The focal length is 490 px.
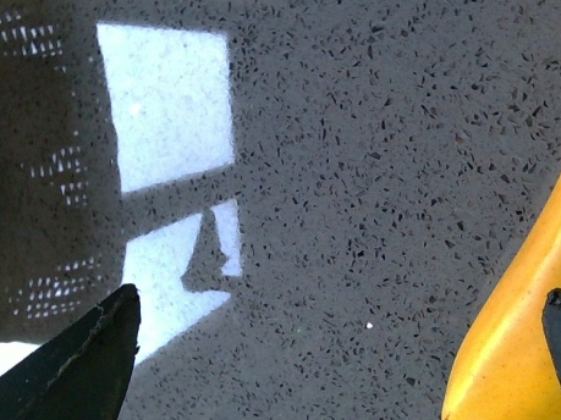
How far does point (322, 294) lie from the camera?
0.181 meters

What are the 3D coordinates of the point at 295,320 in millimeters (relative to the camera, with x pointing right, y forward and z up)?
(6, 189, -43)

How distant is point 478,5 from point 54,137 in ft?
0.612

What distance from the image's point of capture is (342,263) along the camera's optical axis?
6.87 inches

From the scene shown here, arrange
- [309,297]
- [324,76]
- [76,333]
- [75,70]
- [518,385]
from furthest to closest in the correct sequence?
1. [75,70]
2. [309,297]
3. [324,76]
4. [518,385]
5. [76,333]

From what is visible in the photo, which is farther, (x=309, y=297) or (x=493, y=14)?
(x=309, y=297)

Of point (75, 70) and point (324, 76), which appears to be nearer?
point (324, 76)

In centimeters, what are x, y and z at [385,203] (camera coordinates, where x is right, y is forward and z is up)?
(3.5, 16.2, 0.2)

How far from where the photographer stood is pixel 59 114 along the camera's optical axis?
22.2 cm

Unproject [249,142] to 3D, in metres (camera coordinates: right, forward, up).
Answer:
(-0.011, 0.180, 0.025)

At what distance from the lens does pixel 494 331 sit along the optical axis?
12.5cm

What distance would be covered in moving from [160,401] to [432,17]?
0.653ft

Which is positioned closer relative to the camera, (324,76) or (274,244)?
(324,76)

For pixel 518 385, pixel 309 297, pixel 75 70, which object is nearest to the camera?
pixel 518 385

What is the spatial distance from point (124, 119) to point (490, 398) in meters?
0.169

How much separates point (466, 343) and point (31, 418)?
0.114 meters

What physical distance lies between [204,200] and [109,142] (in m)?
0.053

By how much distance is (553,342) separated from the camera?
0.317 ft

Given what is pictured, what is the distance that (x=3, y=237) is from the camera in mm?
258

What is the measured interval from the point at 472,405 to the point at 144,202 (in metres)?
0.147

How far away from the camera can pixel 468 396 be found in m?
0.131

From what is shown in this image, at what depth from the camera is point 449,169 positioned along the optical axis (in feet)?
0.490

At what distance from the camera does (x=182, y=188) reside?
0.200 metres
